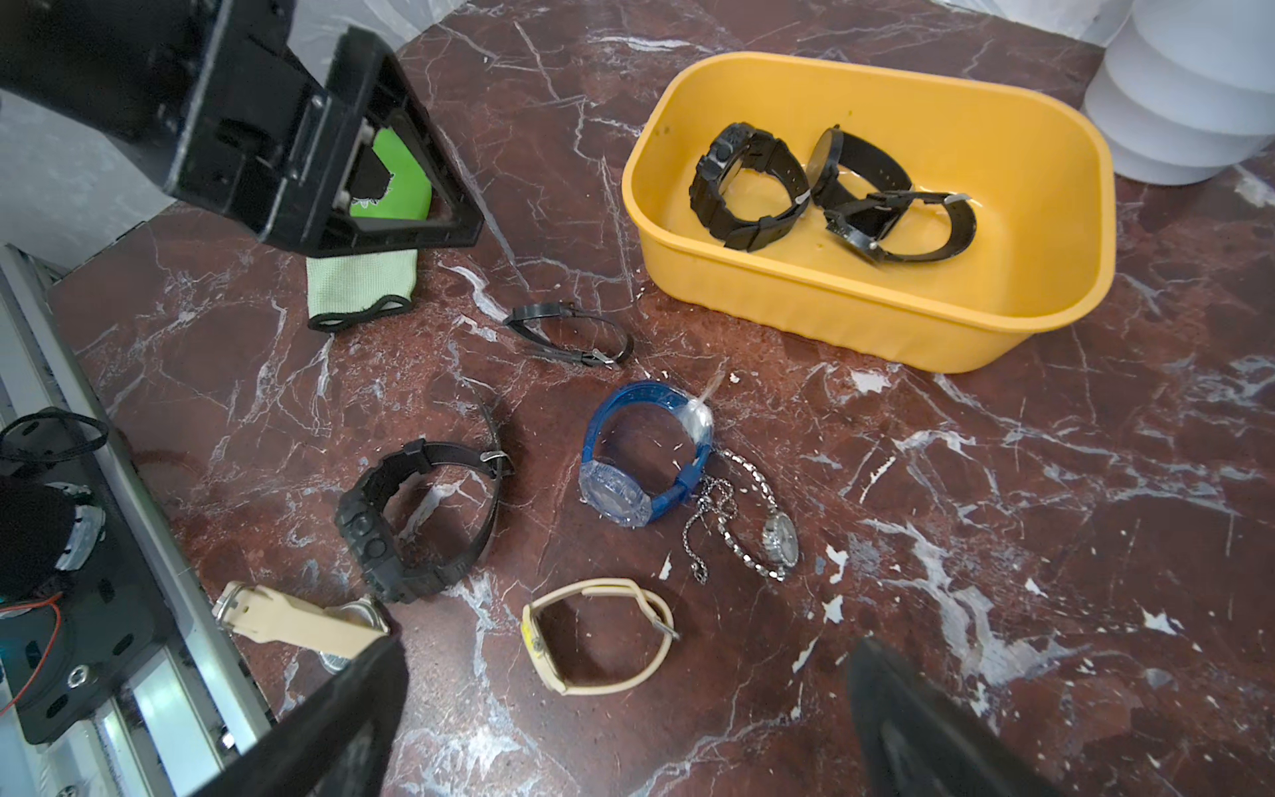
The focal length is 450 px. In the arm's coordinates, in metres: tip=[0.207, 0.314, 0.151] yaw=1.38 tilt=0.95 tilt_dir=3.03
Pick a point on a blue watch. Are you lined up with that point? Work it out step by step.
Blue watch: at (613, 491)
Spot straight below the gripper: (655, 657)
Offset right in the image: about -0.017 m
Offset up in the image: about 0.067 m
Image right, in the arm's axes = (cos(yaw), sin(yaw)) = (cos(1.38), sin(1.38)) = (0.190, 0.982)
Image up, in the arm's axes = (-sin(yaw), cos(yaw)) = (-0.982, 0.190)
Move = offset right * image right + offset up * image up = -0.017 * (0.190, 0.982) + 0.067 * (-0.982, 0.190) = (-0.069, -0.004) m
Target = tip + move = (0.207, 0.314) + (-0.069, -0.004) = (0.138, 0.310) m
Distance to move = sqrt((-0.069)^2 + (-0.004)^2) = 0.069 m
Lined up (within 0.02 m)? 0.069 >= 0.02, so no
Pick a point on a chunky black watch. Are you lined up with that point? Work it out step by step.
Chunky black watch: at (746, 147)
Spot straight below the gripper: (655, 657)
Offset right in the image: about 0.071 m
Offset up in the image: about 0.283 m
Image right, in the arm's axes = (cos(yaw), sin(yaw)) = (cos(1.38), sin(1.38)) = (0.190, 0.982)
Image up, in the arm's axes = (-sin(yaw), cos(yaw)) = (-0.982, 0.190)
Move = offset right * image right + offset up * image up = 0.071 * (0.190, 0.982) + 0.283 * (-0.982, 0.190) = (-0.264, 0.123) m
Target = tip + move = (0.207, 0.314) + (-0.264, 0.123) = (-0.057, 0.437) m
Distance to move = sqrt((-0.264)^2 + 0.123^2) = 0.291 m
Lined up (within 0.02 m)? 0.291 >= 0.02, so no
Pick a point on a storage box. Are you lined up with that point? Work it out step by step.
Storage box: at (989, 142)
Spot straight below the gripper: (655, 657)
Offset right in the image: about 0.217 m
Offset up in the image: about 0.266 m
Image right, in the arm's axes = (cos(yaw), sin(yaw)) = (cos(1.38), sin(1.38)) = (0.190, 0.982)
Image up, in the arm's axes = (-sin(yaw), cos(yaw)) = (-0.982, 0.190)
Move = offset right * image right + offset up * image up = 0.217 * (0.190, 0.982) + 0.266 * (-0.982, 0.190) = (-0.220, 0.264) m
Target = tip + move = (0.207, 0.314) + (-0.220, 0.264) = (-0.013, 0.578) m
Distance to move = sqrt((-0.220)^2 + 0.264^2) = 0.344 m
Lined up (within 0.02 m)? 0.344 >= 0.02, so no
